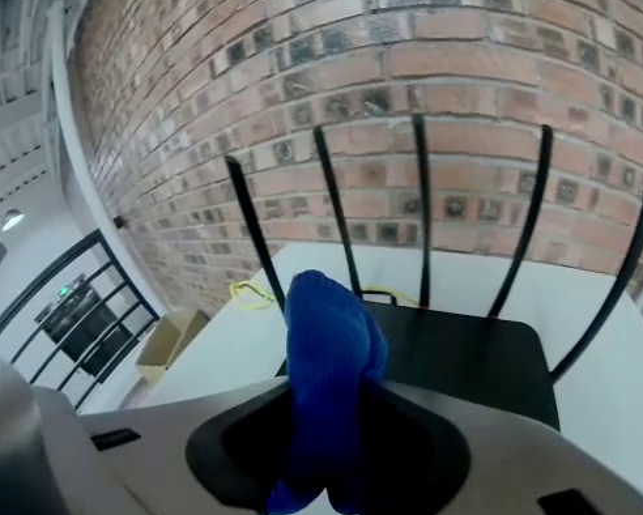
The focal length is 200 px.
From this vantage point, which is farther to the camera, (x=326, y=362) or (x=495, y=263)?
(x=495, y=263)

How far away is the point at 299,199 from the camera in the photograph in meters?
0.444

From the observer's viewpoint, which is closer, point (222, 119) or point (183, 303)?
point (222, 119)

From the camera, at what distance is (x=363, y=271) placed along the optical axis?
0.354 m

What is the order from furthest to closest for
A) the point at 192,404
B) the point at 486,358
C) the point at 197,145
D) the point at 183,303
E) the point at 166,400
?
the point at 183,303
the point at 197,145
the point at 166,400
the point at 486,358
the point at 192,404

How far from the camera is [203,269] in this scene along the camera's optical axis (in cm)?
83.7

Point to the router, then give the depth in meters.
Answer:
[476, 354], 0.139 meters

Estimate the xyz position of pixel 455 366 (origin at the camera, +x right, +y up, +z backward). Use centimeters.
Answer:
(11.9, -9.5, -13.7)

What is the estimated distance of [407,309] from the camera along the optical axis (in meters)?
0.205

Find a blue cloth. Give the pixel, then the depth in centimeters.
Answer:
[328,362], 7.9 centimeters

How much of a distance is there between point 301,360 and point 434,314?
6.76 inches

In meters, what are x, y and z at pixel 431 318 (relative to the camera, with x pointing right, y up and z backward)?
(0.119, -0.064, -0.187)

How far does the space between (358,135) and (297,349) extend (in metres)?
0.361

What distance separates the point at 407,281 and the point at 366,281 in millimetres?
69

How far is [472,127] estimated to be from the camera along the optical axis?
0.778ft

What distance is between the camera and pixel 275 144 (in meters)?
0.395

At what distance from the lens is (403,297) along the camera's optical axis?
274 millimetres

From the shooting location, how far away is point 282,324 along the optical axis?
0.280m

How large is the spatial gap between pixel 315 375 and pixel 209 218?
0.683 meters
